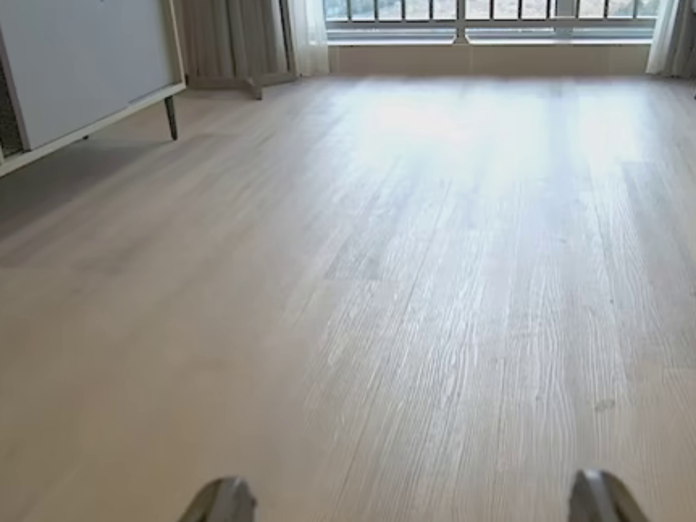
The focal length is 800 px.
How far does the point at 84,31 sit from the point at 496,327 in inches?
53.91

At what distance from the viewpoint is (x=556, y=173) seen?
2140mm

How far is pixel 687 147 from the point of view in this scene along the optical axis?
2.274 m

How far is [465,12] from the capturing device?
12.105ft

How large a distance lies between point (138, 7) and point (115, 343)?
4.418ft

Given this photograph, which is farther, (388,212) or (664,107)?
(664,107)

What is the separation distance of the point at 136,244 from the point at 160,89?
33.92 inches

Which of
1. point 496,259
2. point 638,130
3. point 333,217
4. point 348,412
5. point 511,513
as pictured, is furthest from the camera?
point 638,130

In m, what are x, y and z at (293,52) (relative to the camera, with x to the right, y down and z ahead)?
(-0.225, -0.871, 3.546)

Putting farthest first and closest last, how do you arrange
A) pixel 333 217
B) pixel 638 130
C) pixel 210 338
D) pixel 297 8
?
pixel 297 8, pixel 638 130, pixel 333 217, pixel 210 338

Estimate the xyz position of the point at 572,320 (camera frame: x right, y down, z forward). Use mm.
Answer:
(381, 102, 1328)

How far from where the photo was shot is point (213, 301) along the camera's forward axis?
4.934 ft

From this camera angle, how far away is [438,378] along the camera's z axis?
1183 millimetres

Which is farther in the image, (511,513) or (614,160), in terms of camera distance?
(614,160)

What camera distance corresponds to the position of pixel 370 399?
1143 millimetres

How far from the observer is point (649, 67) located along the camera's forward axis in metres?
3.359

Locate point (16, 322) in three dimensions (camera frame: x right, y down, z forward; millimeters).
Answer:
(-596, 115, 1477)

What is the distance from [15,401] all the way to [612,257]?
3.645 feet

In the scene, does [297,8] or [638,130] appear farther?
[297,8]

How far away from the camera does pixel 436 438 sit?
1.035m

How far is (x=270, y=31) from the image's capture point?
3337 mm

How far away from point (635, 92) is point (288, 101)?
4.339ft

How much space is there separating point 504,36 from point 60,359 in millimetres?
2774
